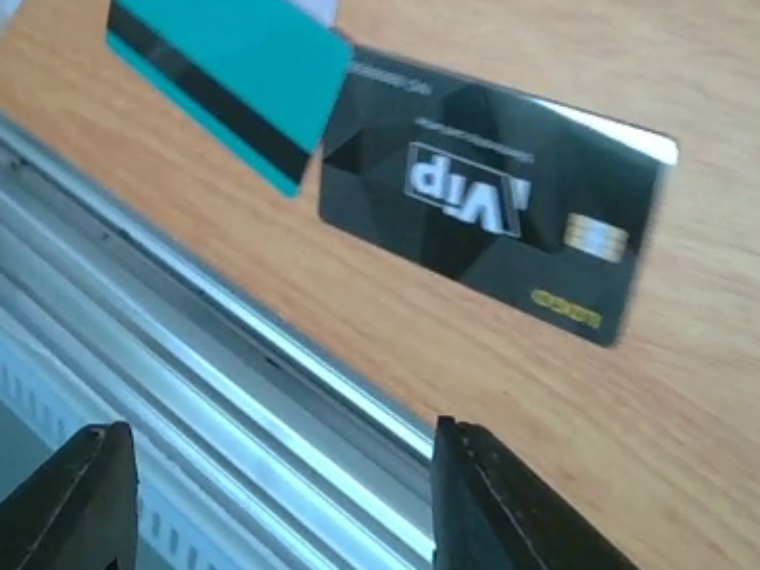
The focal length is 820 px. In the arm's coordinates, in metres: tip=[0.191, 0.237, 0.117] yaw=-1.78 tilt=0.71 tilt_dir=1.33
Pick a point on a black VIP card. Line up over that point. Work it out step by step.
Black VIP card: pixel (514, 193)
Spot straight below the gripper: (624, 175)
Offset right in the image ~ -0.023 m
Offset up in the image ~ -0.011 m
Image right, in the arm's axes = (cos(yaw), sin(yaw)) = (cos(-1.78), sin(-1.78)) = (-0.208, -0.978)
Image up, in the arm's axes = (-sin(yaw), cos(yaw)) = (0.978, -0.208)
Move = offset right * image right + offset up * image up = -0.023 * (-0.208, -0.978) + (-0.011) * (0.978, -0.208) = (-0.006, 0.025) m
New position = tip + move = (0.191, 0.237) + (-0.006, 0.025) = (0.185, 0.262) m
Length of the move = sqrt((-0.006)**2 + 0.025**2) = 0.026 m
Lined up before the move (within 0.02 m)? 0.026 >= 0.02, so no
